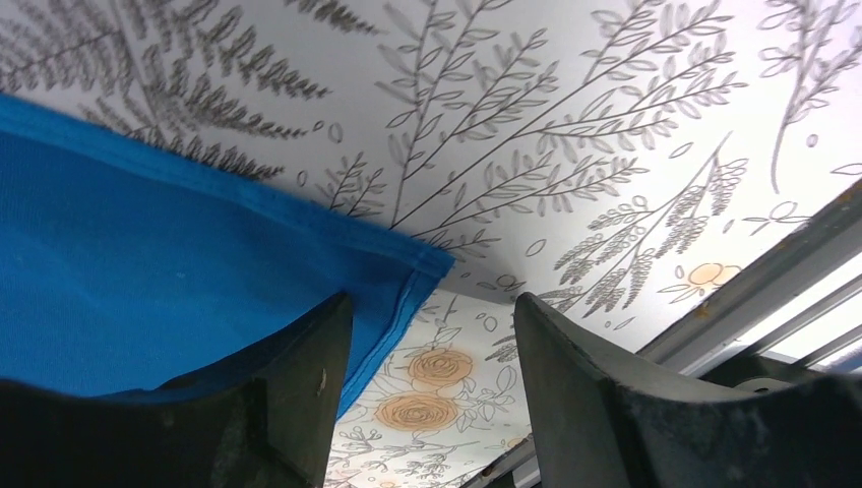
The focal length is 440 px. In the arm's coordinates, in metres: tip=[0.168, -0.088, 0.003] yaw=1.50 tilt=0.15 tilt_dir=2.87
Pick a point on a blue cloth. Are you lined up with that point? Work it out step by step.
Blue cloth: pixel (166, 259)
Spot straight below the gripper: (432, 299)
Gap right in the image ≈ -0.081 m
Gap up in the image ≈ 0.023 m
Image right, in the arm's axes = (cos(yaw), sin(yaw)) = (cos(1.50), sin(1.50)) = (0.071, 0.997)
Image up, in the arm's axes = (-sin(yaw), cos(yaw)) = (-0.997, 0.071)
Move = gap right × image right + gap up × image up = -0.081 × (0.071, 0.997) + 0.023 × (-0.997, 0.071) = (-0.029, -0.079) m
Target = tip + move = (0.168, -0.088) + (-0.029, -0.079) = (0.139, -0.167) m
Distance to move = √((-0.029)² + (-0.079)²) = 0.084 m
Lined up (within 0.02 m)? 0.084 ≥ 0.02, so no
